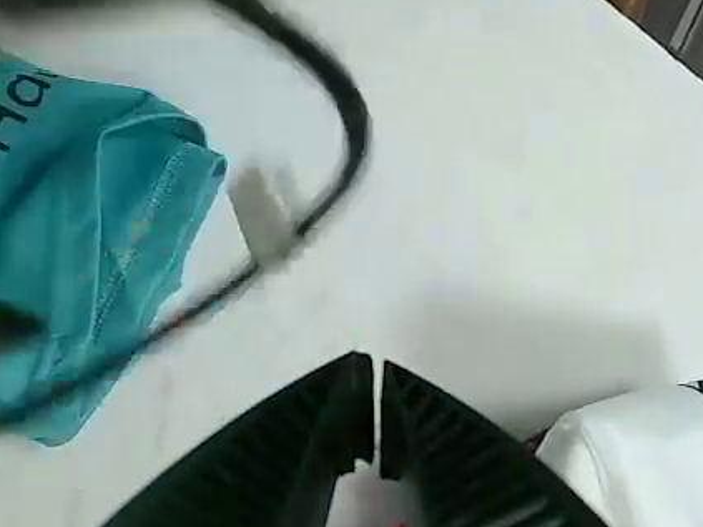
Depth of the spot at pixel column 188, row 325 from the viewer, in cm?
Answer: 33.1
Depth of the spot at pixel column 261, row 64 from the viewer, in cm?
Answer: 36.5
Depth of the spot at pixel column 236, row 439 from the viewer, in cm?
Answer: 11.0
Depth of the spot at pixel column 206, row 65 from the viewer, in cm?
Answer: 35.8
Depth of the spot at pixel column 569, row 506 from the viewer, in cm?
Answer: 9.3
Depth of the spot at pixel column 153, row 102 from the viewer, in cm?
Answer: 32.5
